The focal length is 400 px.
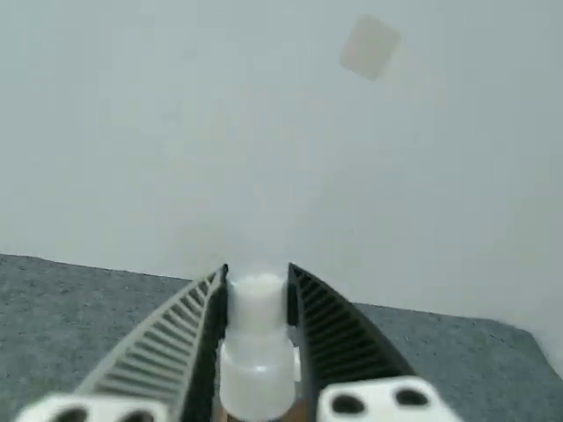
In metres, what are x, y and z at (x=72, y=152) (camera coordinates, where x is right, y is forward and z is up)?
(-0.226, 0.433, 0.068)

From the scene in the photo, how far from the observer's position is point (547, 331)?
0.667m

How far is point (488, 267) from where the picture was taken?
0.613 metres

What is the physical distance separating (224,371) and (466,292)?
1.944ft

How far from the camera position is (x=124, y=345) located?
0.295 ft

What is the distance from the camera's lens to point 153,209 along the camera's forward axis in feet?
1.579

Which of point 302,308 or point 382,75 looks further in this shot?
point 382,75

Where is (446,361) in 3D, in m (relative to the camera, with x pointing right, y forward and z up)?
(0.228, 0.548, -0.202)

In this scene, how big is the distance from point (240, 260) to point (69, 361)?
233mm

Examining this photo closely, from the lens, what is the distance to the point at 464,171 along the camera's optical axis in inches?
20.48

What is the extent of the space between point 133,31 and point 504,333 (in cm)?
68.5

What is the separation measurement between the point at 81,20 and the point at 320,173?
0.972ft

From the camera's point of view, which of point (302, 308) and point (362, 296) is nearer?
point (302, 308)

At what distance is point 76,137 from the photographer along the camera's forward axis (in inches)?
16.81

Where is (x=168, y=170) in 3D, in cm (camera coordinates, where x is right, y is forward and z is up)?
(-13.1, 46.2, 5.2)

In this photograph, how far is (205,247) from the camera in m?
0.522

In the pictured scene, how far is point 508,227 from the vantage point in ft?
1.887

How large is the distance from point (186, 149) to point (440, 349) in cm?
44.4

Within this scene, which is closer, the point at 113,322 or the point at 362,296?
the point at 113,322

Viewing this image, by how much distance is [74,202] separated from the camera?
1.506 feet

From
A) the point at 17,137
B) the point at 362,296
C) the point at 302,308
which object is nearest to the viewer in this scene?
the point at 302,308

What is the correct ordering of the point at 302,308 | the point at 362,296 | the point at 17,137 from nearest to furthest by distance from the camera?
the point at 302,308 < the point at 17,137 < the point at 362,296

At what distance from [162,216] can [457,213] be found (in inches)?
15.63
